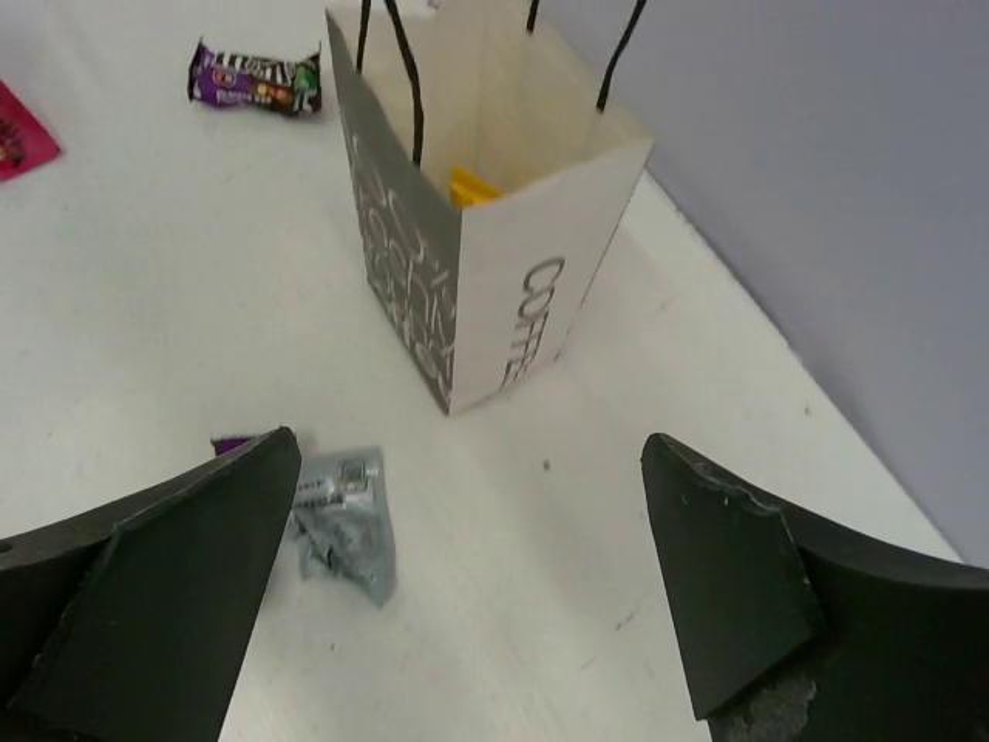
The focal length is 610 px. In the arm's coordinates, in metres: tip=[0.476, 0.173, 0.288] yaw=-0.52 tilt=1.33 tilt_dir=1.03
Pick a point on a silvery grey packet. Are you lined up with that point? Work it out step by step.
Silvery grey packet: pixel (342, 521)
Going straight down, the gripper lands at: (440, 581)
Error right in the image ≈ -0.064 m
Error up in the image ≈ 0.034 m
Image right, in the arm's axes = (cos(yaw), sin(yaw)) = (cos(-0.52), sin(-0.52)) = (0.868, -0.497)
Image up, in the arm's axes = (-sin(yaw), cos(yaw)) = (0.497, 0.868)
Move = error right × image right + error up × image up = -0.064 × (0.868, -0.497) + 0.034 × (0.497, 0.868) = (-0.039, 0.061) m
Target = tip + move = (0.476, 0.173) + (-0.039, 0.061) = (0.437, 0.234) m
Length of the move = √((-0.039)² + 0.061²) = 0.072 m
Lined up (within 0.02 m)? 0.072 ≥ 0.02, so no
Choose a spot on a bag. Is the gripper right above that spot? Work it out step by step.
Bag: pixel (482, 285)
Going straight down, the gripper lands at: (440, 581)
Error right in the image ≈ 0.010 m
Error up in the image ≈ 0.114 m
Image right, in the arm's axes = (cos(yaw), sin(yaw)) = (cos(-0.52), sin(-0.52)) = (0.868, -0.497)
Image up, in the arm's axes = (-sin(yaw), cos(yaw)) = (0.497, 0.868)
Move = error right × image right + error up × image up = 0.010 × (0.868, -0.497) + 0.114 × (0.497, 0.868) = (0.065, 0.094) m
Target = tip + move = (0.476, 0.173) + (0.065, 0.094) = (0.541, 0.267) m
Length of the move = √(0.065² + 0.094²) = 0.114 m
Lined up (within 0.02 m)? 0.114 ≥ 0.02, so no
